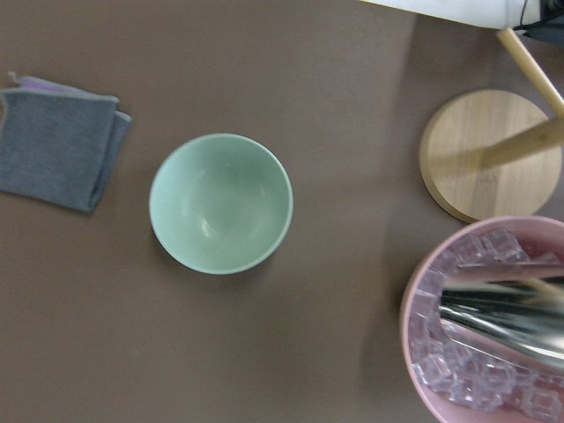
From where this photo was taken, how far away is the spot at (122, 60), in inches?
about 17.2 in
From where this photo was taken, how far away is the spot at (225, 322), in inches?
about 16.5 in
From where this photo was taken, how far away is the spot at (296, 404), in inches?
about 16.3 in
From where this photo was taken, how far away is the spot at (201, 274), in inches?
about 16.6 in
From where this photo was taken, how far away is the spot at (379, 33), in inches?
about 17.2 in
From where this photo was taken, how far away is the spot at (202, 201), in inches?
about 16.3 in
